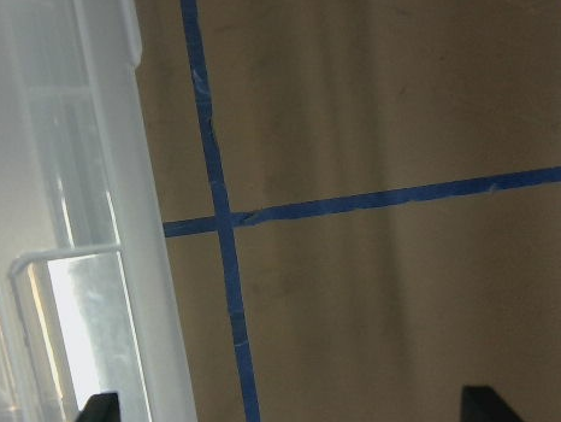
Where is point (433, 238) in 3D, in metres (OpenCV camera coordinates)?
(0.100, 0.018, 0.372)

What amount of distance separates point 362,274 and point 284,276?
0.170 ft

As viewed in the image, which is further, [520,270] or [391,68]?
[520,270]

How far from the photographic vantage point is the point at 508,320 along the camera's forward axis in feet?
1.263

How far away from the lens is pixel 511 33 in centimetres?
35.0

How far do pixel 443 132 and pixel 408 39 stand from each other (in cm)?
6.2

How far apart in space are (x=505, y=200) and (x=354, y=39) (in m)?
0.143

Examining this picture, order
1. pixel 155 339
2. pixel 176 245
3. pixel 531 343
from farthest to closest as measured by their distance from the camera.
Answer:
pixel 531 343
pixel 176 245
pixel 155 339

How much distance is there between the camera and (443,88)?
35.4 centimetres

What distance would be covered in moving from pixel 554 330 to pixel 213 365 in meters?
0.232

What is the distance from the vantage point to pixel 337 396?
0.388m

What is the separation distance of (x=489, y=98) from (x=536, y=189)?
0.068 metres

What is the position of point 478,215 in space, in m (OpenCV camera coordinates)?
(0.129, 0.003, 0.370)

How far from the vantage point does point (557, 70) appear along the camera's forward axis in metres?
0.356

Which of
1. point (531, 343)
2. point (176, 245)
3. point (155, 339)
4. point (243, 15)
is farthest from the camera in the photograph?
point (531, 343)

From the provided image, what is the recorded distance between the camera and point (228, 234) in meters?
0.363

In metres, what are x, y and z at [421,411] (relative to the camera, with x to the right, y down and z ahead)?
(0.097, 0.138, 0.394)

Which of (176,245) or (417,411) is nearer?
(176,245)

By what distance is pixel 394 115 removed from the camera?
0.355m

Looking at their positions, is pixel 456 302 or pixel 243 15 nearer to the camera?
pixel 243 15

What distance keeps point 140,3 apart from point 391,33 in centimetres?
15.6

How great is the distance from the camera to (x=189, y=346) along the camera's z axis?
376mm

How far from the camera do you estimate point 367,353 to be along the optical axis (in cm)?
38.4
